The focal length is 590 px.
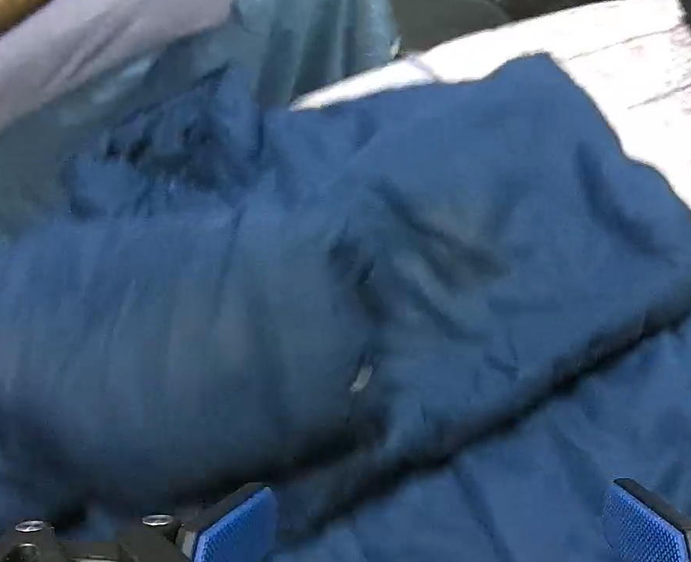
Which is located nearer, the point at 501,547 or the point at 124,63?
the point at 501,547

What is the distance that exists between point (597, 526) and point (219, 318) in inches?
8.02

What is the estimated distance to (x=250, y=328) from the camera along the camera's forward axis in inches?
11.22

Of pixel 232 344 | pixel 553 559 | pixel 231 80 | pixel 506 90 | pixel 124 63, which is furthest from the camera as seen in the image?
pixel 124 63

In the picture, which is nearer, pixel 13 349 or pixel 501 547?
pixel 501 547

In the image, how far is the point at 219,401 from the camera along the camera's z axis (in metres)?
0.269

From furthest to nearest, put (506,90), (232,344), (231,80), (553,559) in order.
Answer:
(231,80) > (506,90) > (232,344) > (553,559)

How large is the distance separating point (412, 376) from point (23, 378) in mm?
204

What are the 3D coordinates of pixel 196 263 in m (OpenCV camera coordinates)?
(-0.078, -0.010, 0.300)

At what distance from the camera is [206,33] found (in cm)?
67.6

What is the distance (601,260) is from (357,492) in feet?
0.577

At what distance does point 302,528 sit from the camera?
0.247 metres

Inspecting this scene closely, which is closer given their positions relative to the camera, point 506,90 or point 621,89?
point 506,90

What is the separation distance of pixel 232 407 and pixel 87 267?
0.395 ft

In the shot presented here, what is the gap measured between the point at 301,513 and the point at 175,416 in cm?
7.5

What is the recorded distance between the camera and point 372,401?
265 mm

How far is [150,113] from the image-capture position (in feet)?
1.458

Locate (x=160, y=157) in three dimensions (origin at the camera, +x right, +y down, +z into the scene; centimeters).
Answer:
(-14.2, -9.5, 42.7)

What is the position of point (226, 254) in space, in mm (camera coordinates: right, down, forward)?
(-62, -14, 301)

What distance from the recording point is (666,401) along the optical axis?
0.832 ft

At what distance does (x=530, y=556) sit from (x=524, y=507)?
2.3 centimetres

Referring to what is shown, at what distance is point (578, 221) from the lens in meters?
0.309

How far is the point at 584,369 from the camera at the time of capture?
0.271 meters
